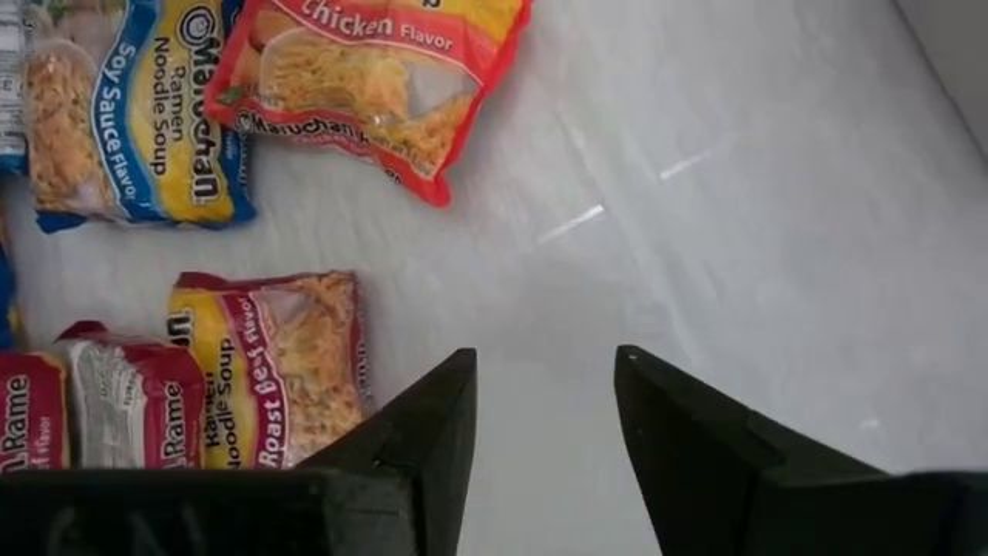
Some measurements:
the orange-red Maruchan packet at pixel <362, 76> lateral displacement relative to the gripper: Left by 6.9 centimeters
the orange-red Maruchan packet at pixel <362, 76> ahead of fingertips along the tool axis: 13.6 centimeters
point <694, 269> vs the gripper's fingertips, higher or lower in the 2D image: Higher
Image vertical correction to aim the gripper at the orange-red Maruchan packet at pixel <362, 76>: Up
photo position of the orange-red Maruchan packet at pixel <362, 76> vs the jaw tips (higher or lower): Higher
